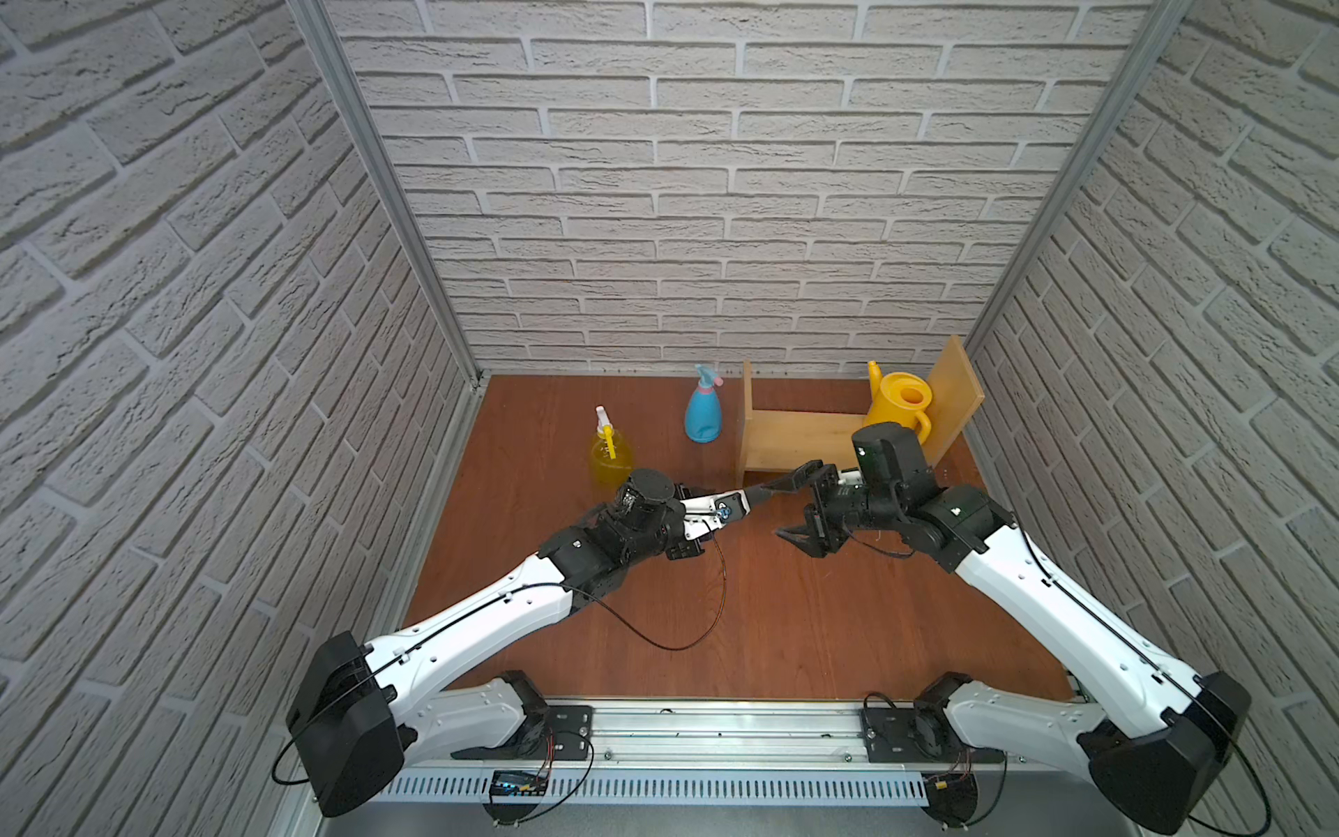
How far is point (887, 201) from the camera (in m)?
0.939
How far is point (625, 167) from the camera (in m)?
0.886
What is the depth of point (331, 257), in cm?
77.1
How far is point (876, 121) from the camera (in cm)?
82.9
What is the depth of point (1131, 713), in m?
0.390
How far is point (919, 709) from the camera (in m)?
0.687
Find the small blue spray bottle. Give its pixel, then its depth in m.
(702, 418), 1.054 m
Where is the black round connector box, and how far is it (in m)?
(950, 795), 0.711 m
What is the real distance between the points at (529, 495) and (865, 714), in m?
0.713
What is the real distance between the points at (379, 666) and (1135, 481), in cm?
99.7
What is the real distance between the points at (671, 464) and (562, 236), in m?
0.505
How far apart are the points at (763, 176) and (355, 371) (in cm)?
77.1
